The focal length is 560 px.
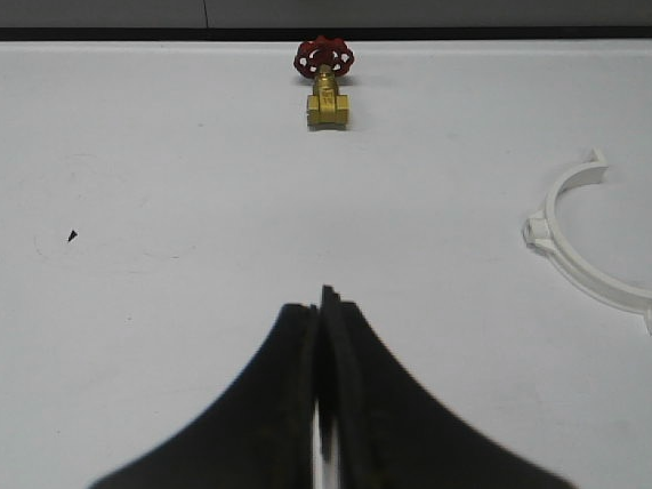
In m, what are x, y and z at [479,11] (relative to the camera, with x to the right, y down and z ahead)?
(0.146, -0.222, 0.528)

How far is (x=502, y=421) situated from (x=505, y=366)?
0.111 feet

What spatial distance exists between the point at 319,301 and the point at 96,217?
0.570ft

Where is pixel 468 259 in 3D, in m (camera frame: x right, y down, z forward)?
(0.099, 0.010, 0.392)

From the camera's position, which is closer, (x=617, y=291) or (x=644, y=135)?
(x=617, y=291)

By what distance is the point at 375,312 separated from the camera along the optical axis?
0.366 meters

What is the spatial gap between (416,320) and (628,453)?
0.439 ft

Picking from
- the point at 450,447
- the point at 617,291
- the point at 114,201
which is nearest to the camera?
the point at 450,447

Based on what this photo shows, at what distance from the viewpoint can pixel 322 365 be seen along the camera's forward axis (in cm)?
10.8

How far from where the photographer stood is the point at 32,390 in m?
0.329

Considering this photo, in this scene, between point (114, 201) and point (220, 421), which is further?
point (114, 201)

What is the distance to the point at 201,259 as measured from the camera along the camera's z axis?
0.385 m

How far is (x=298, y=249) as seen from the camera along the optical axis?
0.393 m

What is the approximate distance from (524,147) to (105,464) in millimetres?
374

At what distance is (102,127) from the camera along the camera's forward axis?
457 millimetres

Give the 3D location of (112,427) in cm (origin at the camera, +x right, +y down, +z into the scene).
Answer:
(-11.9, 10.1, 31.8)

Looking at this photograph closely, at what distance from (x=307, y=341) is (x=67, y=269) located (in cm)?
32.2

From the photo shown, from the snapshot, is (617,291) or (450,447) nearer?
(450,447)

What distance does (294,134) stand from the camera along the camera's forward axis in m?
0.461

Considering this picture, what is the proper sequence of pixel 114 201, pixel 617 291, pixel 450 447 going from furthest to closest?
pixel 114 201, pixel 617 291, pixel 450 447

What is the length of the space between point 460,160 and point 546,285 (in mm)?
122

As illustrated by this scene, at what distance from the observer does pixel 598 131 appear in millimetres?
470

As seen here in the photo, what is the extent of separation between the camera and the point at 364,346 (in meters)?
0.101
